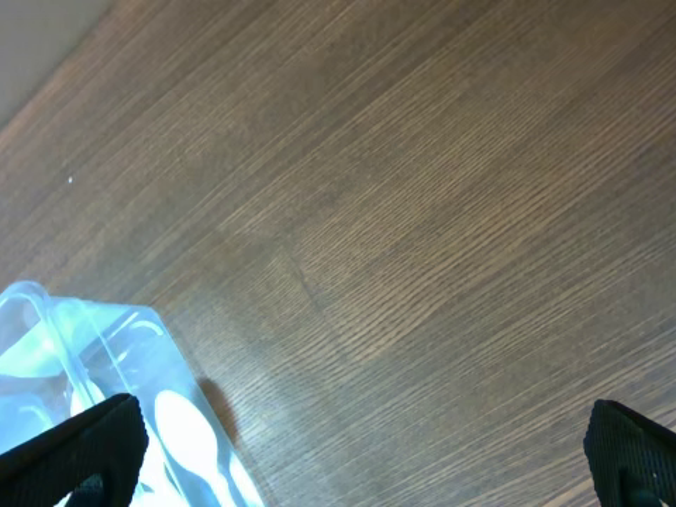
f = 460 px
[request] hey which is further back, pixel x=328, y=433 or pixel x=630, y=113
[A] pixel x=630, y=113
[B] pixel x=328, y=433
[reply] B
[request] Give the depth of pixel x=254, y=97 relative to the camera.
[A] 7.6in
[B] 13.7in
[C] 44.7in
[D] 24.8in
[reply] B
[request] From the camera, how far is pixel x=417, y=241?
[A] 11.3in
[B] 5.3in
[reply] A
[request] Say the depth of pixel x=472, y=138.
[A] 18.6in
[B] 30.9in
[C] 51.5in
[D] 11.2in
[reply] D
[request] Could you estimate how far pixel x=383, y=457 is from the camera?
[A] 11.0in
[B] 21.7in
[reply] A
